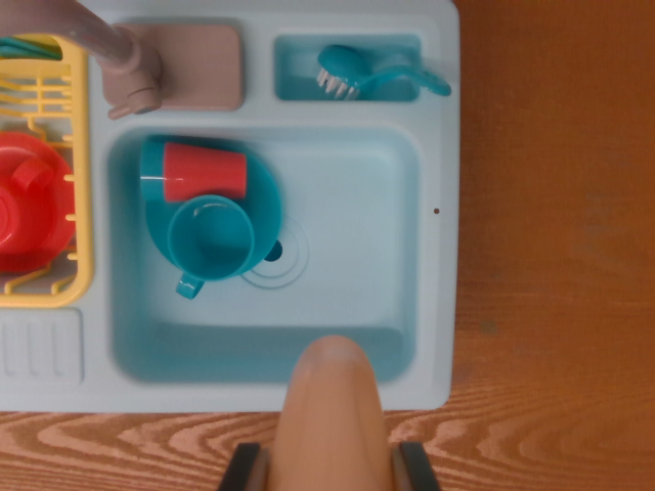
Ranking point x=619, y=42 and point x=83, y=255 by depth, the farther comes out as point x=619, y=42.
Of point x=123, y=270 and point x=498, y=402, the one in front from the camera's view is point x=123, y=270.
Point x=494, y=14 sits 477 millimeters from the camera.
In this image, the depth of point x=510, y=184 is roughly 495 millimeters.
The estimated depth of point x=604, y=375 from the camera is 519 millimeters.
